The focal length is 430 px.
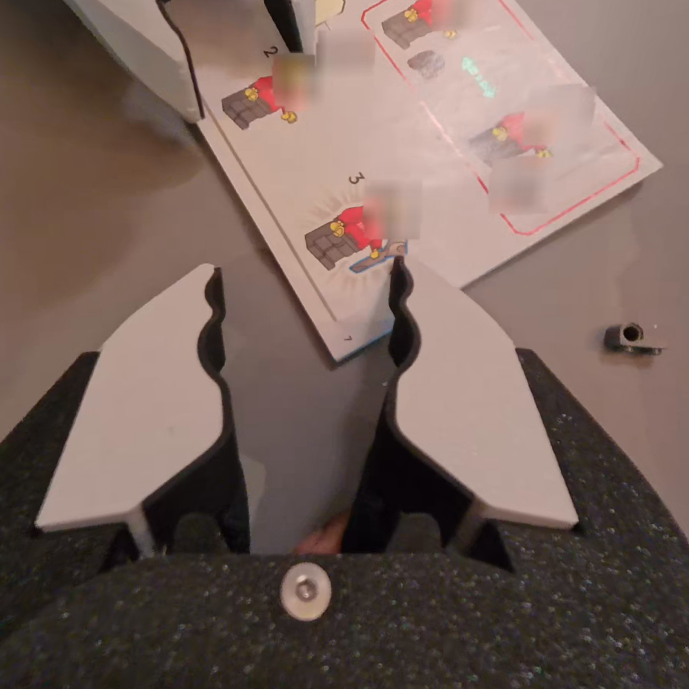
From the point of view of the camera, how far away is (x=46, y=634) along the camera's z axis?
4.8 cm

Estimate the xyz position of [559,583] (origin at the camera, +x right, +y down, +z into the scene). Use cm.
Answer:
(2.7, 2.9, 6.0)

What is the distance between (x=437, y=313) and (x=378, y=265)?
1.96 inches

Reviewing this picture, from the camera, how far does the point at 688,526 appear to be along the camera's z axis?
0.479ft

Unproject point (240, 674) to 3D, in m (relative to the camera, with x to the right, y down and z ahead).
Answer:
(-0.011, 0.033, 0.047)

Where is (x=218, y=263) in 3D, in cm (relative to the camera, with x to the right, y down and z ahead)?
(-4.6, -3.0, 14.6)

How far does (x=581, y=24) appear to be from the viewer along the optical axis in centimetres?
15.5

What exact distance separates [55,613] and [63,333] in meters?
0.12

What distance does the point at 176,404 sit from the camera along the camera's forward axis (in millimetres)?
78

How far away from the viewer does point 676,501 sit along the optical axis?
146 mm

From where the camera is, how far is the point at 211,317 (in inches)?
3.85

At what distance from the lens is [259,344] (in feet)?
0.48

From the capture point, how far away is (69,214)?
0.14 m

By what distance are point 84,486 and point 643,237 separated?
0.18 metres

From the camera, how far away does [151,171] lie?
0.482 feet
